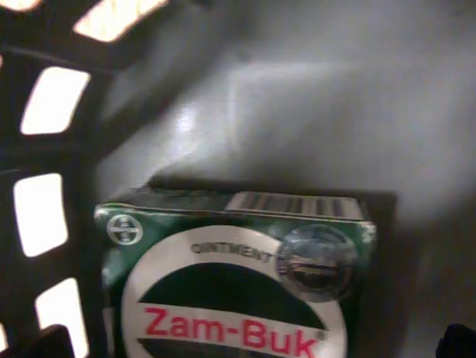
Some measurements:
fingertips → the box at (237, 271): 2.0cm.
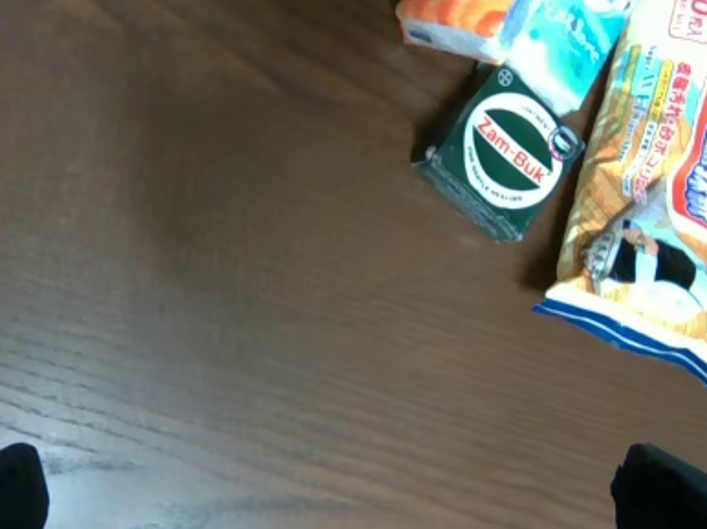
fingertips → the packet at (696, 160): 29.4cm.
